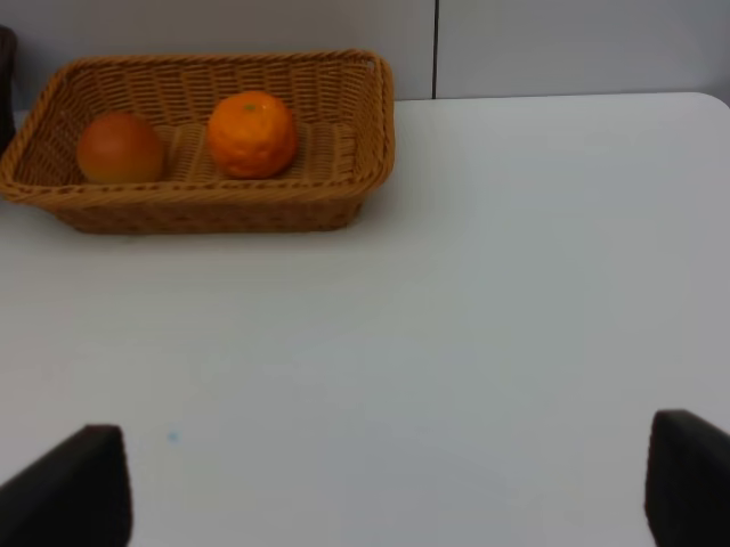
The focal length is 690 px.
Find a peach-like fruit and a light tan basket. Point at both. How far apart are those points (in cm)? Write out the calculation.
Peach-like fruit: pixel (120, 149), depth ≈ 53.9 cm
Light tan basket: pixel (382, 114), depth ≈ 55.5 cm
Difference in the image plane ≈ 20.5 cm
Depth difference = 55.5 − 53.9 = 1.6 cm
Distance = √(difference in the image plane² + depth difference²) = √(20.5² + 1.6²) = 20.6 cm
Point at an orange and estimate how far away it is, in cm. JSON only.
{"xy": [252, 133], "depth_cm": 55.0}
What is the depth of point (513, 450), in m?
0.41
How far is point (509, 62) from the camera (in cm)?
64.3
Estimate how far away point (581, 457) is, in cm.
40.9
